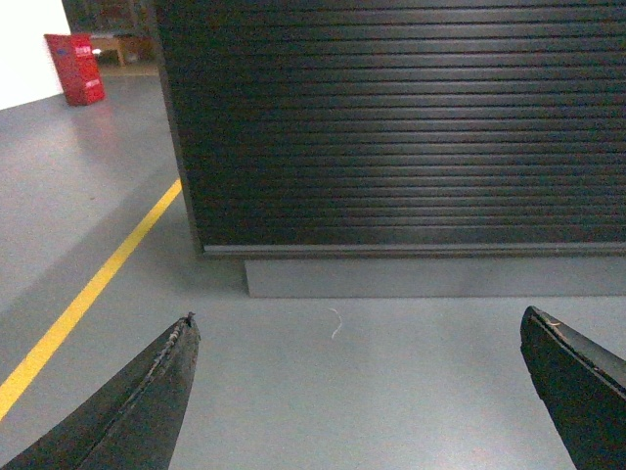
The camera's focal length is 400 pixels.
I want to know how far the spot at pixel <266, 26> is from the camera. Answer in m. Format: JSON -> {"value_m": 0.668}
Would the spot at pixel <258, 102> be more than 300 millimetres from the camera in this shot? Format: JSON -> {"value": true}
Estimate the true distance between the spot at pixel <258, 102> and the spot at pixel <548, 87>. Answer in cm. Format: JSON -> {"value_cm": 51.6}
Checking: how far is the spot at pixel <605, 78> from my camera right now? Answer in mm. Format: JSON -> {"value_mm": 690}
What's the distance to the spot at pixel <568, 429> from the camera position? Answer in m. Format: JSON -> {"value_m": 0.084}
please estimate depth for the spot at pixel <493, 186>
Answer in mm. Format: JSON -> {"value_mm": 783}
